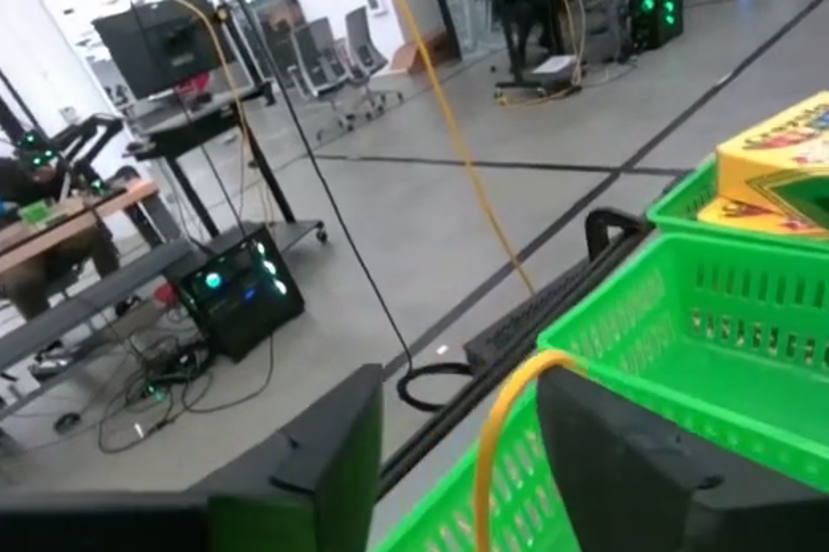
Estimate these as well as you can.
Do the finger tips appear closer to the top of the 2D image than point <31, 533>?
yes
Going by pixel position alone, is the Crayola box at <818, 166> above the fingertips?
yes
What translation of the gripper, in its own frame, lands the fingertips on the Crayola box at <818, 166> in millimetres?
164 mm right; 31 mm up; 129 mm forward
